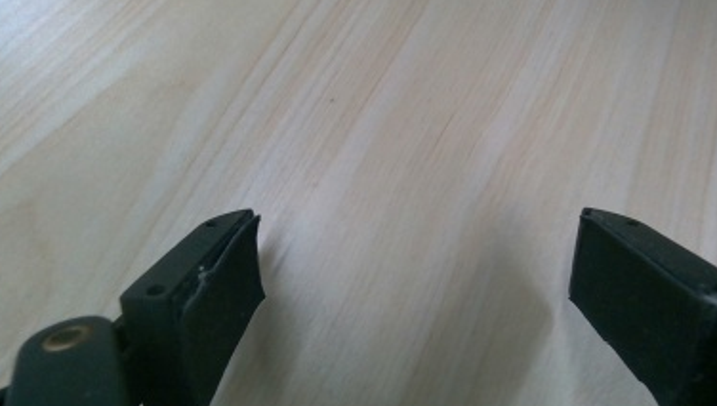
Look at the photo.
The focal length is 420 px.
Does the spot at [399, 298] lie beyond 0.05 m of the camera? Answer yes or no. Yes
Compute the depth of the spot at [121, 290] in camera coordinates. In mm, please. Roughly 106 mm from the viewpoint.
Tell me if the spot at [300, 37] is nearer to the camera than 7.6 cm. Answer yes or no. No
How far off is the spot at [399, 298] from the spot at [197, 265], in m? 0.054 m
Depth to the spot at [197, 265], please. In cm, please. It's 7.1 cm away.
